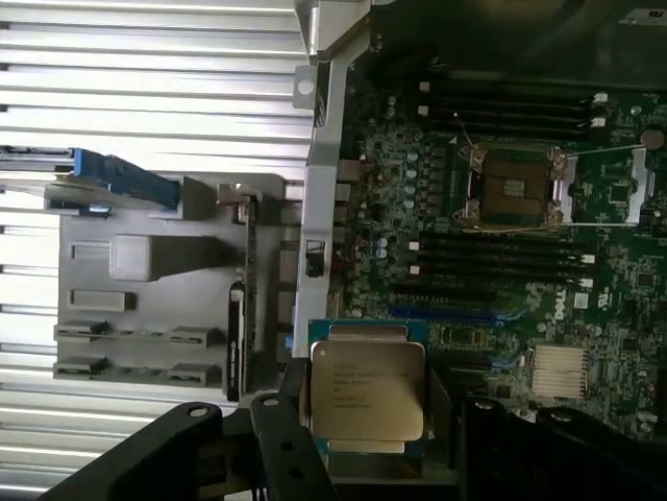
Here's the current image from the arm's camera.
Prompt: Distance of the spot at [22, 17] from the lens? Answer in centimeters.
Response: 40.1

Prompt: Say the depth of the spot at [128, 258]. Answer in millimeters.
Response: 253

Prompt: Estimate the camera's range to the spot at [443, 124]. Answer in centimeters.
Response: 36.4

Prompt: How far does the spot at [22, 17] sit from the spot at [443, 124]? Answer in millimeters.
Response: 423

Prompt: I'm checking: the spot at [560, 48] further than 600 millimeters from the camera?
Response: no

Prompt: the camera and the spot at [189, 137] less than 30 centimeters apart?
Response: no

